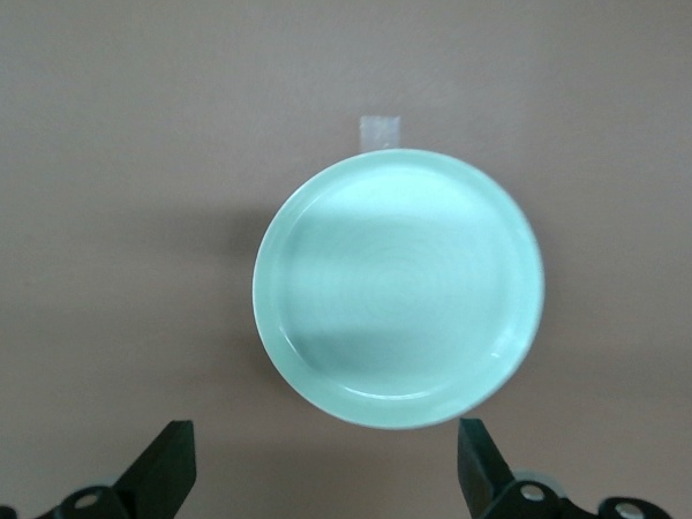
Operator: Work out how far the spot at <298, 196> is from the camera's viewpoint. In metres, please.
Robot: Its depth is about 0.279 metres.
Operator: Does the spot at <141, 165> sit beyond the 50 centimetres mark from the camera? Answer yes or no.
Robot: no
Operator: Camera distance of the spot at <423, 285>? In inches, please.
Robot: 11.7 inches.
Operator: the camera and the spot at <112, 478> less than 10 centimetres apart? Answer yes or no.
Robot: no
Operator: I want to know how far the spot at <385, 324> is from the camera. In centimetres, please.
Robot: Somewhere near 30.3 centimetres.
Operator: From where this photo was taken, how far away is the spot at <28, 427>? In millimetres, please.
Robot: That's 319 millimetres.
